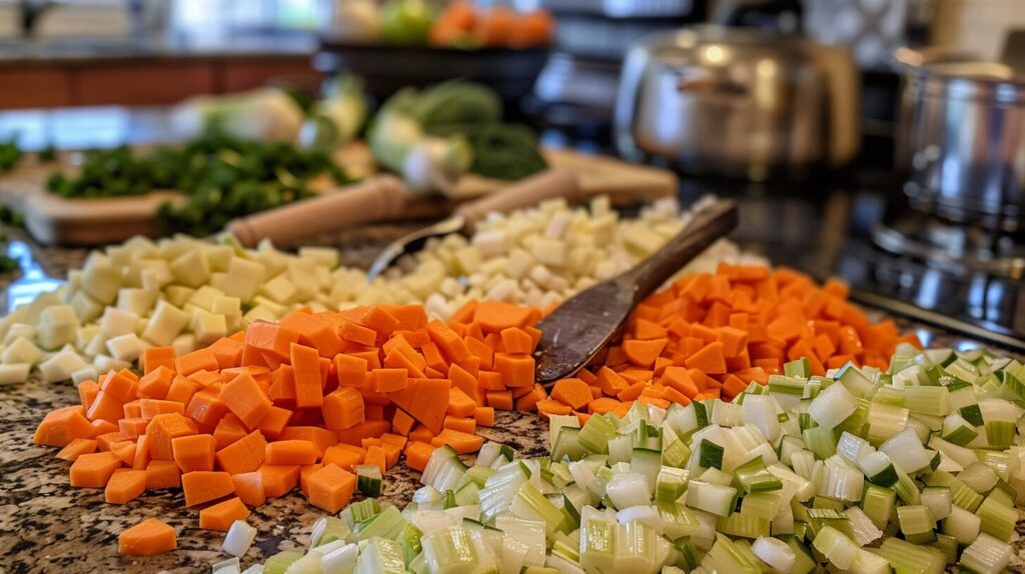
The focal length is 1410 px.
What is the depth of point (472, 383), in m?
0.886
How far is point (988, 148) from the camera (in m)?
1.103
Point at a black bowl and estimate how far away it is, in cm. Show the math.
Location: (432, 67)
Opposite edges: (313, 60), (540, 71)
Span in pixels = sqrt((540 - 313)^2 + (71 - 60)^2) = 227 px
Actual span: about 25.8 cm
Depth = focal length * actual span / span in pixels = 1410 * 25.8 / 227 = 160.3 cm
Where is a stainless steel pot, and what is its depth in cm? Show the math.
Location: (738, 103)
Opposite edges: (617, 97), (857, 109)
Span in pixels = sqrt((857 - 617)^2 + (109 - 97)^2) = 240 px
Actual span: about 22.8 cm
Depth = focal length * actual span / span in pixels = 1410 * 22.8 / 240 = 133.9 cm
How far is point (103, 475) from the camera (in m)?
0.821
